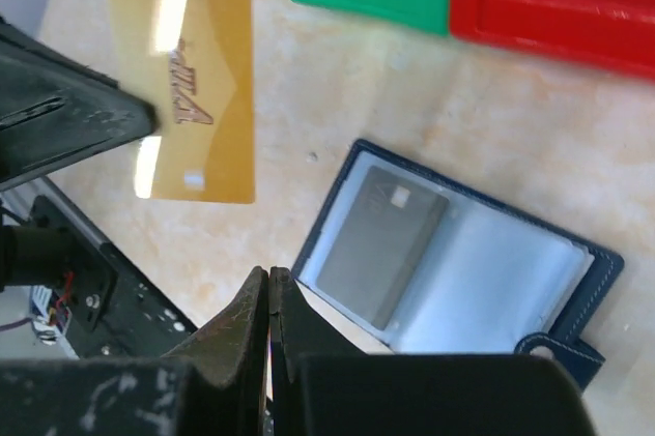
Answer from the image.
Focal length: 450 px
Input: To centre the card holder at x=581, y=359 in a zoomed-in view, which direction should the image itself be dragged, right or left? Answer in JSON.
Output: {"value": "left"}
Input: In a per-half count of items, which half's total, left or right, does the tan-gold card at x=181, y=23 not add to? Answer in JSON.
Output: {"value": "right"}
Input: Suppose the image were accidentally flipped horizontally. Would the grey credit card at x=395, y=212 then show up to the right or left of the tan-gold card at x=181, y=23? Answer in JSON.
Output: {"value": "left"}
